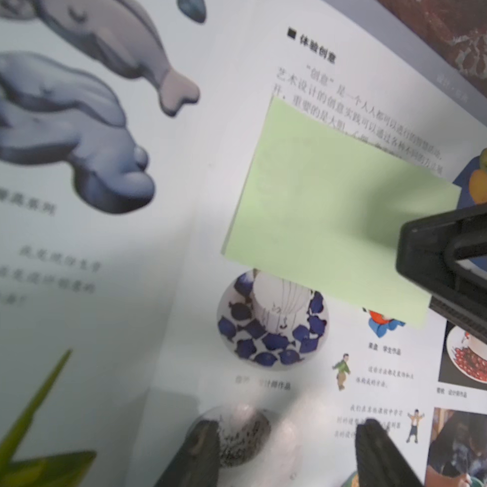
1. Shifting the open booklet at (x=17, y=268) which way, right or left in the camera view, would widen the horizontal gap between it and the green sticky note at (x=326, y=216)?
Left.
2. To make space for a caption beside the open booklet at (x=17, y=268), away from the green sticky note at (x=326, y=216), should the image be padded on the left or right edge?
Left.
